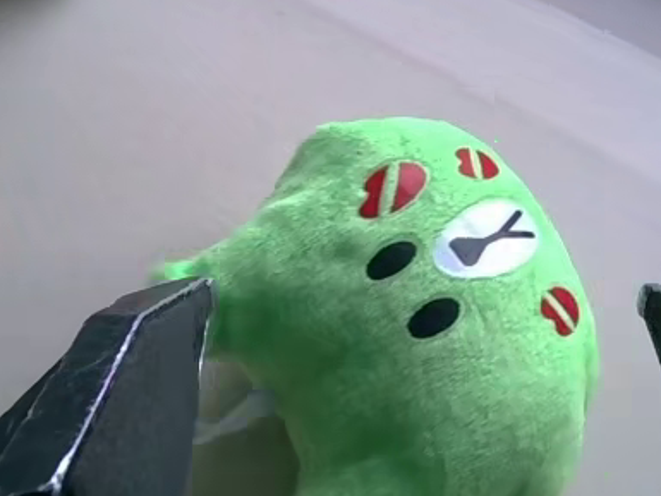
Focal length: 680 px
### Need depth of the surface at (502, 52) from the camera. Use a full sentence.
The camera sees the surface at (502, 52) at a depth of 22.1 cm.

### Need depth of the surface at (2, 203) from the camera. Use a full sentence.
The camera sees the surface at (2, 203) at a depth of 19.0 cm.

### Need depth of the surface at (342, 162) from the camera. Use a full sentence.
The camera sees the surface at (342, 162) at a depth of 15.0 cm.

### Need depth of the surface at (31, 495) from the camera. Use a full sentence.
The camera sees the surface at (31, 495) at a depth of 6.0 cm.

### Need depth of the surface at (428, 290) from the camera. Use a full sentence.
The camera sees the surface at (428, 290) at a depth of 13.3 cm.

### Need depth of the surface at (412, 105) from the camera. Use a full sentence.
The camera sees the surface at (412, 105) at a depth of 20.5 cm.

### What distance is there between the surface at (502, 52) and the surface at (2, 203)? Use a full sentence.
Going straight from the surface at (502, 52) to the surface at (2, 203) covers 15.9 cm.

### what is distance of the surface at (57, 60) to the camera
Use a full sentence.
By my estimate, the surface at (57, 60) is 20.9 cm from the camera.

